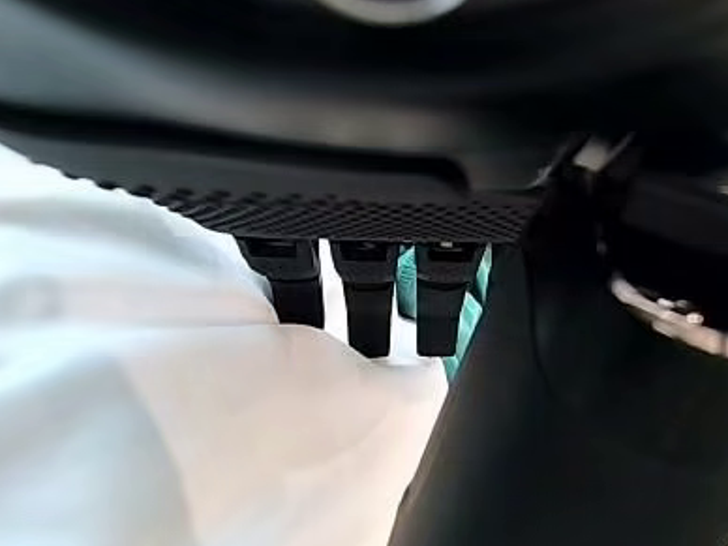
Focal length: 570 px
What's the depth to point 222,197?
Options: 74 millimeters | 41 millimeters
74 millimeters
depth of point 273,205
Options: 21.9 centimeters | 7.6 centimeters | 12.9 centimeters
7.6 centimeters
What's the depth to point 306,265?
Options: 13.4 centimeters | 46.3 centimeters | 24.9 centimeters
13.4 centimeters
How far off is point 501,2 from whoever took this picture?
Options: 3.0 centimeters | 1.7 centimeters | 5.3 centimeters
5.3 centimeters
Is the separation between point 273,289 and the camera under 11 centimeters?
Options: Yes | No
No
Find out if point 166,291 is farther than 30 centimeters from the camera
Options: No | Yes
No
